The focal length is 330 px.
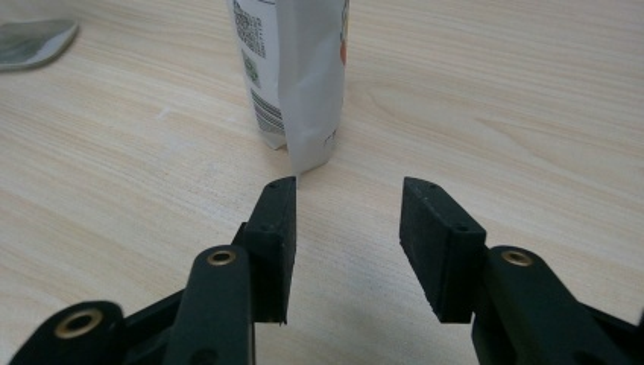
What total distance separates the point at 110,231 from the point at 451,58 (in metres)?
0.237

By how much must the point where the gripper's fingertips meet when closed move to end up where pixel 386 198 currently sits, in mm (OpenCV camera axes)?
(23, 1, 51)

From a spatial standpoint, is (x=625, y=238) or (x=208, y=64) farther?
(x=208, y=64)

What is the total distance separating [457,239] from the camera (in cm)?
7.0

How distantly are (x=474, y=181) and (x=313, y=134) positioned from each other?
8.9 cm

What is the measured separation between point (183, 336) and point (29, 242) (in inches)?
5.81

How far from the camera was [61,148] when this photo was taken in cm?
18.2

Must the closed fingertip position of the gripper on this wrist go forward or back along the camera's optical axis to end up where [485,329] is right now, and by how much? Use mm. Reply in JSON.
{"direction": "back", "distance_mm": 44}

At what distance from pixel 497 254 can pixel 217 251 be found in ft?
0.195

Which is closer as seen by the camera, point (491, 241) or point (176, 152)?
point (491, 241)

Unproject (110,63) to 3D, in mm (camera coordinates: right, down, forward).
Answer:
(-149, -84, 231)

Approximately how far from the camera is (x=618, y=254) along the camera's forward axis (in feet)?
0.480

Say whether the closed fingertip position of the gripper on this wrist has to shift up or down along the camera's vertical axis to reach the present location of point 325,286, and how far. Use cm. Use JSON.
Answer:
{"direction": "down", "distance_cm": 3.7}

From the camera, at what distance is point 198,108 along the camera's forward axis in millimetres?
202

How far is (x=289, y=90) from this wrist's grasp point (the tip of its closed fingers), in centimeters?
4.7

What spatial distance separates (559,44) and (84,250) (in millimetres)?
333

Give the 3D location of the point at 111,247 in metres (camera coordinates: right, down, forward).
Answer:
(-0.094, 0.029, 0.147)

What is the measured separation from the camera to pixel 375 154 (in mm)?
181

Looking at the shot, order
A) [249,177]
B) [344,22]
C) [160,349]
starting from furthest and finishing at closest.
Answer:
[249,177]
[344,22]
[160,349]

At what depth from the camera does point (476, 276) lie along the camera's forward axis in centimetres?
7.3

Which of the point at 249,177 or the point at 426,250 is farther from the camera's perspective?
the point at 249,177

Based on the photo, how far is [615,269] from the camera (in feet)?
0.466

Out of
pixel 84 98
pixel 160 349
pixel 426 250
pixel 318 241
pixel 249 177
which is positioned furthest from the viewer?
pixel 84 98

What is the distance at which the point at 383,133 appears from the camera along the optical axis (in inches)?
7.51

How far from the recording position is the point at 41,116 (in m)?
0.198

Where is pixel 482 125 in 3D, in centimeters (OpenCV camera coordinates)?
(9.5, -3.4, 19.5)

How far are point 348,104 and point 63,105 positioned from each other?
0.177 meters
